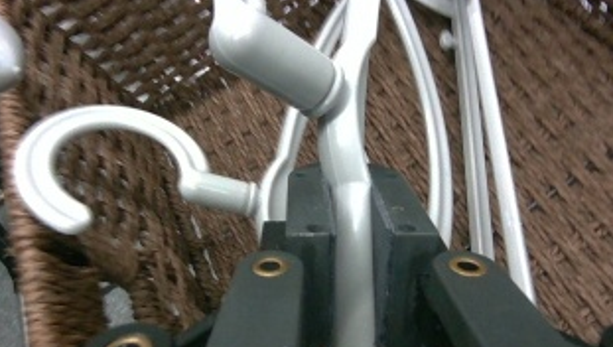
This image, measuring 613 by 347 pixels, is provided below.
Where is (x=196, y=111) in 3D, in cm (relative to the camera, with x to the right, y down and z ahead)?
(-7.1, -4.0, 27.4)

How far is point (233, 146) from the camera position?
257 mm

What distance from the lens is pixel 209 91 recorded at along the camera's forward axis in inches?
10.99

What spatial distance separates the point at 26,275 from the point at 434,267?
117mm

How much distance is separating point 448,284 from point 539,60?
0.684 ft

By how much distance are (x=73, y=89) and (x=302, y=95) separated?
0.159 metres

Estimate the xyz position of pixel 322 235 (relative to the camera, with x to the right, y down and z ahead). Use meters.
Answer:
(0.003, 0.011, 0.077)

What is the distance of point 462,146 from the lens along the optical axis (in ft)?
0.725

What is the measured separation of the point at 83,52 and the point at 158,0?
4.9 cm

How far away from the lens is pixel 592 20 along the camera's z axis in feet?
0.738

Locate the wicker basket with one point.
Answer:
[602,158]

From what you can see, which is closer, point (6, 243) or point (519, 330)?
point (519, 330)

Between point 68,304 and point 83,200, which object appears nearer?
point 68,304

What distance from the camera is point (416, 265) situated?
0.255ft

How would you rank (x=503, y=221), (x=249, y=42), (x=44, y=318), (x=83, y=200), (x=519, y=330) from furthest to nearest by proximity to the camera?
(x=503, y=221)
(x=83, y=200)
(x=44, y=318)
(x=249, y=42)
(x=519, y=330)

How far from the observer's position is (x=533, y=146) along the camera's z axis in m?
0.211

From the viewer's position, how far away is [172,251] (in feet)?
0.665

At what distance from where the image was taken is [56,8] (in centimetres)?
21.0
